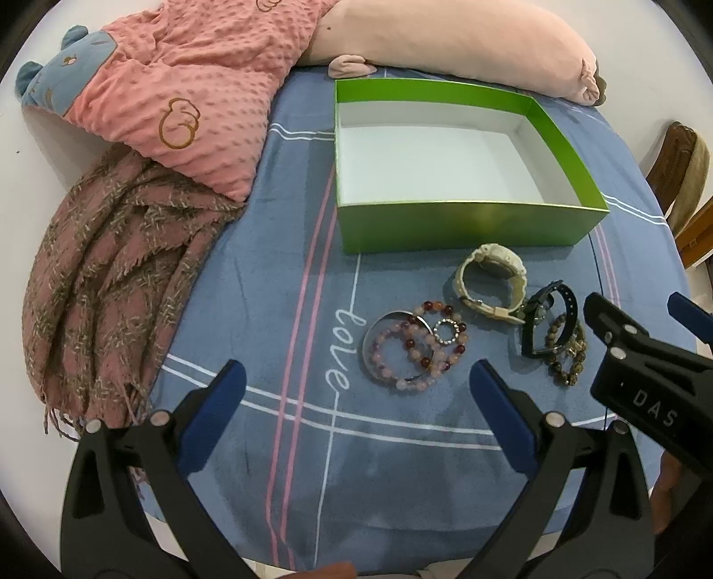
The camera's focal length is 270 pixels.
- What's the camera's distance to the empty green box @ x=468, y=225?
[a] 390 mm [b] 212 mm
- [b] 212 mm
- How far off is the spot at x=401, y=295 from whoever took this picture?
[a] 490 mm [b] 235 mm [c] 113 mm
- [b] 235 mm
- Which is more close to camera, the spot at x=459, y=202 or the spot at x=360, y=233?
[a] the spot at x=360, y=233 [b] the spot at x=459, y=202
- [b] the spot at x=459, y=202
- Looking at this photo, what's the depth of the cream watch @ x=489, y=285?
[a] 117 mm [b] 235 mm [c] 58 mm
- [b] 235 mm
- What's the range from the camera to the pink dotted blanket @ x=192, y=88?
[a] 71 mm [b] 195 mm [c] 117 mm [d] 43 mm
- [b] 195 mm
